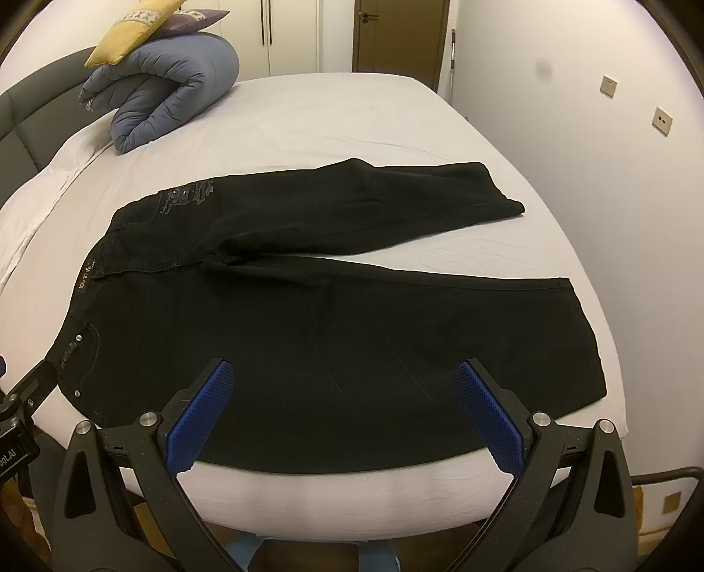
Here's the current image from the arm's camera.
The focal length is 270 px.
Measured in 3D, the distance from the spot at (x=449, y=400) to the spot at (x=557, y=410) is 0.17 meters.
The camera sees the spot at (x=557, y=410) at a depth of 0.25 meters.
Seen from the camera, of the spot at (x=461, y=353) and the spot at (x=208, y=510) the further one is the spot at (x=461, y=353).
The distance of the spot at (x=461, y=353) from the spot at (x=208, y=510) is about 0.33 meters.
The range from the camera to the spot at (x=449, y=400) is 0.26 meters.
